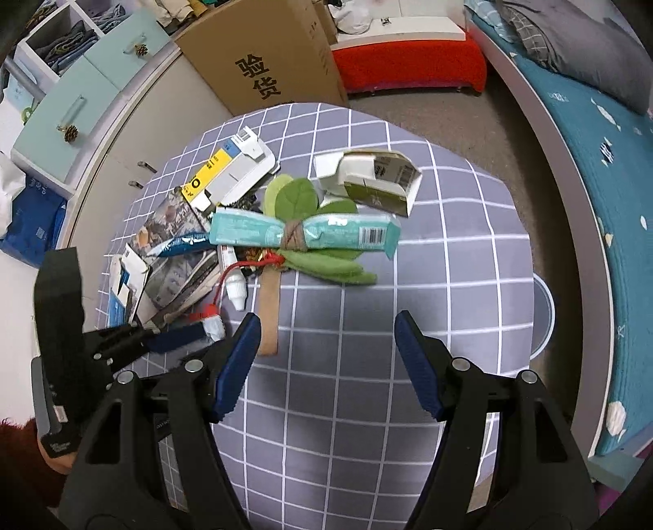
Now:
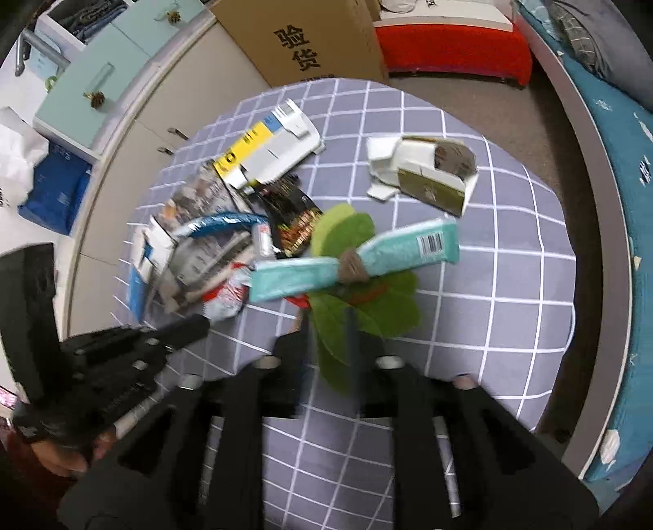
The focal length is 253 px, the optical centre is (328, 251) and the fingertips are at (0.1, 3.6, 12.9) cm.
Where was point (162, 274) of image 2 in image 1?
[139, 298]
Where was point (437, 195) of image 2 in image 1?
[382, 201]
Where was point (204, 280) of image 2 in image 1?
[180, 301]
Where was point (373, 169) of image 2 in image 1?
[322, 185]
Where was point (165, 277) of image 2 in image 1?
[142, 301]
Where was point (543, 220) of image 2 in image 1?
[490, 207]
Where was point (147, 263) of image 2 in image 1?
[124, 288]
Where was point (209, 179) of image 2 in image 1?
[177, 204]
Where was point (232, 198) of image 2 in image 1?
[198, 221]
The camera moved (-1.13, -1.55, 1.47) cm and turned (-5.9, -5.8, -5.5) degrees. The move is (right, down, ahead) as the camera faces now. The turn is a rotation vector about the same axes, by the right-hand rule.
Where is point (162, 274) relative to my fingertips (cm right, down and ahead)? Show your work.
In image 1: (139, 298)
Lens distortion: too large to triangulate
Depth ≈ 22.2 cm
Right of the camera ≈ -17.4 cm
Down from the camera ≈ 2.4 cm
Offset = (right, down, depth) - fingertips = (-17.4, 2.4, 22.2) - (0.1, 3.6, 12.9) = (-17.5, -1.2, 9.3) cm
Between the fingers? no
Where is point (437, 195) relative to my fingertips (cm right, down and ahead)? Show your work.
In image 1: (382, 201)
Lens distortion: too large to triangulate
Depth ≈ 15.3 cm
Right of the camera ≈ 7.2 cm
Down from the camera ≈ -3.7 cm
Offset = (right, down, depth) - fingertips = (7.2, -3.7, 15.3) - (0.1, 3.6, 12.9) = (7.1, -7.3, 2.4) cm
Between the fingers? no
